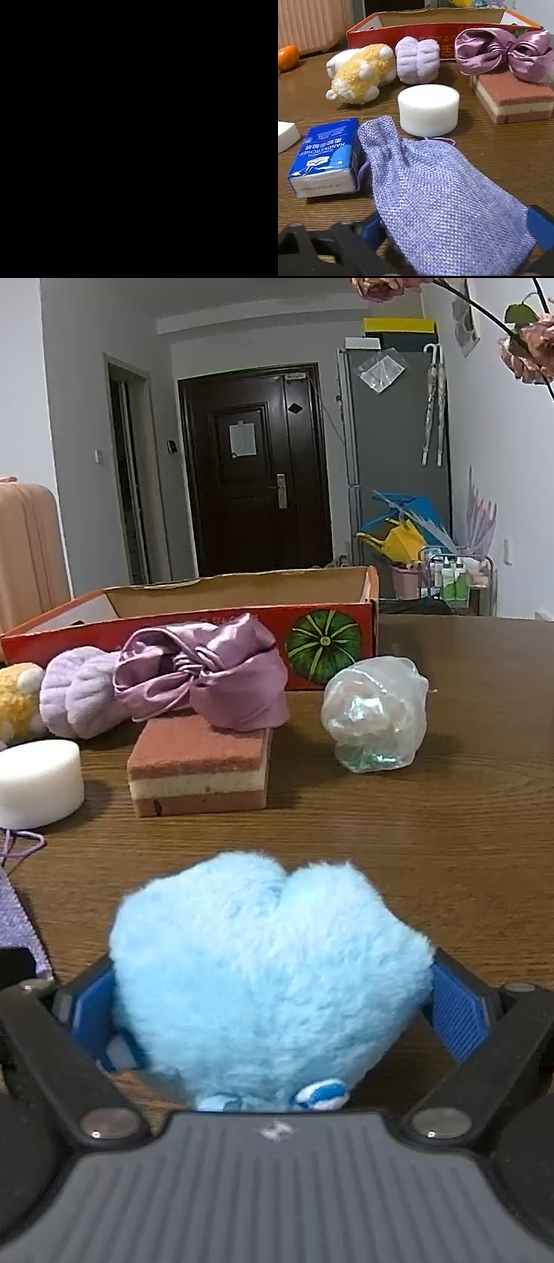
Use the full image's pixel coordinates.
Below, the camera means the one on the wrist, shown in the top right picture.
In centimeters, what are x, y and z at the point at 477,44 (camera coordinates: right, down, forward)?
(7.0, -11.4, 26.8)

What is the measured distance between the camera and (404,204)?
0.417 feet

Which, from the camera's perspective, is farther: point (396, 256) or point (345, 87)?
point (345, 87)

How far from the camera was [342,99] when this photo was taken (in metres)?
0.29

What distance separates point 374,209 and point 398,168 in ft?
0.17

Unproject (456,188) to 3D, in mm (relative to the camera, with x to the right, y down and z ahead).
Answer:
(22, 28, 128)

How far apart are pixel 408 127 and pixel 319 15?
443 millimetres

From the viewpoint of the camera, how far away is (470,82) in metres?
0.32

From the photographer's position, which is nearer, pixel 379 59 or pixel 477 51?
pixel 477 51

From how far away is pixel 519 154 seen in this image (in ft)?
0.67

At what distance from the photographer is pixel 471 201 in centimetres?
12.3

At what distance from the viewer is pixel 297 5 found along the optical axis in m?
0.46

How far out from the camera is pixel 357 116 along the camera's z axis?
285 mm

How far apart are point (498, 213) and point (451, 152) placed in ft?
0.17

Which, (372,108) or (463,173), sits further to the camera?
(372,108)

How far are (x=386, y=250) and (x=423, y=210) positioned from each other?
0.05 m

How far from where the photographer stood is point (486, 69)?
0.27 meters
